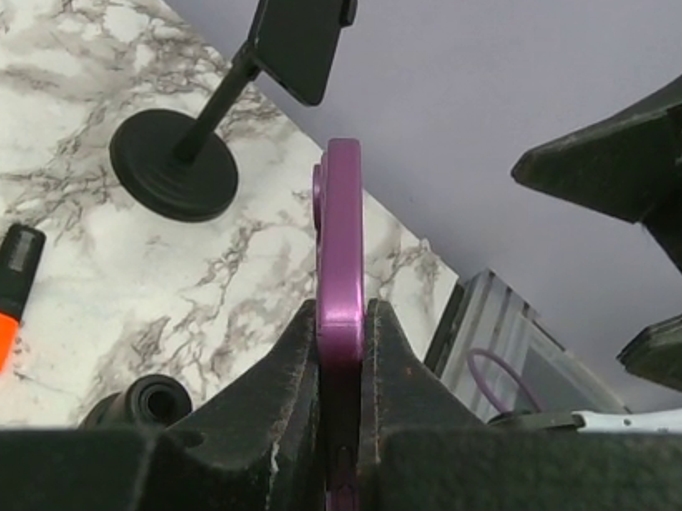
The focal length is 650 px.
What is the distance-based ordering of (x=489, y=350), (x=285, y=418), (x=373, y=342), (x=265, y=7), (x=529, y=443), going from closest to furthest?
(x=529, y=443), (x=285, y=418), (x=373, y=342), (x=265, y=7), (x=489, y=350)

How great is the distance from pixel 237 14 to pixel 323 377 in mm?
669

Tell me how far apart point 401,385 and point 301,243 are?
0.53 meters

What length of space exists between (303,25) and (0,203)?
24.7cm

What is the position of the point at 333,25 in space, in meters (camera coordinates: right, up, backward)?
(-0.005, 0.160, -0.450)

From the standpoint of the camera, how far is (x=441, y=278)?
723 millimetres

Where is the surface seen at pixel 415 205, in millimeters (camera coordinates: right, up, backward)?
(87, 58, -754)

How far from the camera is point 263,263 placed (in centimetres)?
58.3

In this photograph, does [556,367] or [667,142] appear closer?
[667,142]

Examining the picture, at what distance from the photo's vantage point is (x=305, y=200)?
2.157 ft

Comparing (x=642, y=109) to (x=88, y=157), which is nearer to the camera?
(x=642, y=109)

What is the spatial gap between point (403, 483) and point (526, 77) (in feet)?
2.11

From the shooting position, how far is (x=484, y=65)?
2.072ft

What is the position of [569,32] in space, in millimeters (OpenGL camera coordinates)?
(212, 206, -583)

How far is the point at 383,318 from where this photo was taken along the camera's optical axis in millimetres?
129

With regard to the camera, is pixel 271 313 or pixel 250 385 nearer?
pixel 250 385

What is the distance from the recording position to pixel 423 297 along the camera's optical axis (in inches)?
27.13

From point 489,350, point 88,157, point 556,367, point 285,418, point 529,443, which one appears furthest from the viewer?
point 556,367

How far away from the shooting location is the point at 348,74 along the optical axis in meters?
0.69

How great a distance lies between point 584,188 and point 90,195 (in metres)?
0.39

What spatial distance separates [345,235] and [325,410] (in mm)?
32

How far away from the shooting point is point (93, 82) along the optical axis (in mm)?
577

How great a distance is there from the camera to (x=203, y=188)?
1.855 ft
